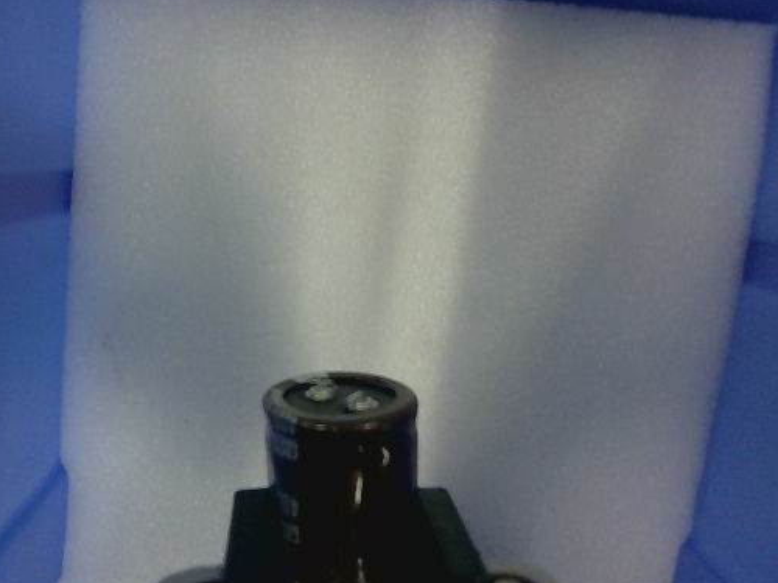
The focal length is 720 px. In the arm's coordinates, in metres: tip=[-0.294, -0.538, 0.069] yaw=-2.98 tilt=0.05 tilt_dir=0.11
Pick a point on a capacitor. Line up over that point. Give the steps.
Capacitor: at (339, 431)
Where the gripper would land: (341, 532)
Gap right in the picture ≈ -0.001 m
Gap up in the picture ≈ 0.033 m
Picture right, in the arm's axes = (cos(yaw), sin(yaw)) = (cos(-2.98), sin(-2.98)) = (-0.987, -0.161)
Picture up, in the arm's axes = (-sin(yaw), cos(yaw)) = (0.161, -0.987)
Move = gap right × picture right + gap up × picture up = -0.001 × (-0.987, -0.161) + 0.033 × (0.161, -0.987) = (0.006, -0.032) m
Goal = tip + move = (-0.294, -0.538) + (0.006, -0.032) = (-0.288, -0.570) m
Length of the move = √(0.006² + (-0.032)²) = 0.033 m
Lined up already (within 0.02 m)? 0.033 ≥ 0.02, so no
